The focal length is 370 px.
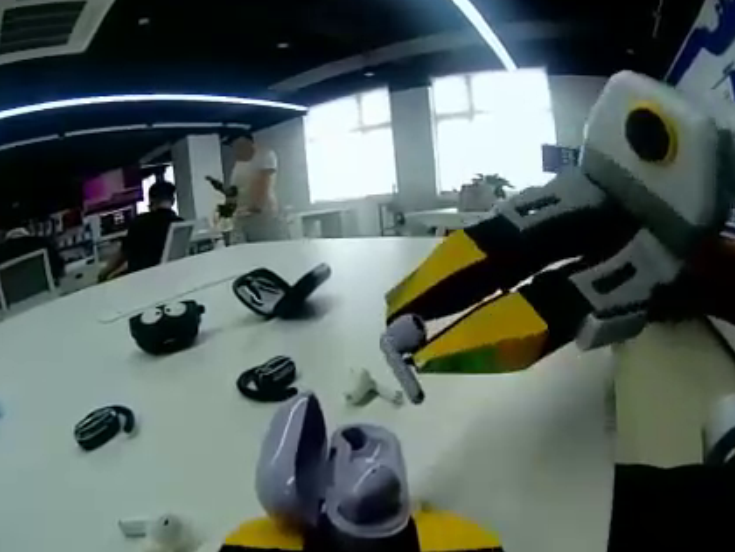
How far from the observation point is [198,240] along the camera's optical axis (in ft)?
12.189

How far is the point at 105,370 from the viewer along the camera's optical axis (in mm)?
264

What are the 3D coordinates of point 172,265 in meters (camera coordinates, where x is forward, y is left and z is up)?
(0.932, 0.542, 0.046)

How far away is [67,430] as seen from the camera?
0.555 ft

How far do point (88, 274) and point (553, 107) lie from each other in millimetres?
5176

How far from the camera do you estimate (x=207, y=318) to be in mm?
389

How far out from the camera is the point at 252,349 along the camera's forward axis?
11.24 inches

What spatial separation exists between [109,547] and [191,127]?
639.4cm

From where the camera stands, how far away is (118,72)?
8.910 feet

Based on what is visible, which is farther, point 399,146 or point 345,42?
point 399,146

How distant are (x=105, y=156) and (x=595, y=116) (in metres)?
6.901

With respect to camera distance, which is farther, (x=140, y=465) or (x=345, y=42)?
(x=345, y=42)

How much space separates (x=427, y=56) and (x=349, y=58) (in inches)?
38.25

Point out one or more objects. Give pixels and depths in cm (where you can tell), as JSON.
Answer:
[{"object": "lilac earbud case", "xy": [338, 475], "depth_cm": 8.8}, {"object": "white earbud", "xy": [398, 360], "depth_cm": 13.0}, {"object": "open black case", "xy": [275, 293]}, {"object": "white table", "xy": [4, 507]}]

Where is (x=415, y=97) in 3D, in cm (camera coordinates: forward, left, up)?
(465.3, -65.7, 248.4)

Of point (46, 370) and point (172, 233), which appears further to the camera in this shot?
point (172, 233)

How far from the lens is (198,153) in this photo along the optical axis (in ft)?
18.640

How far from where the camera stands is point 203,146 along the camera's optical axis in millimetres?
5744
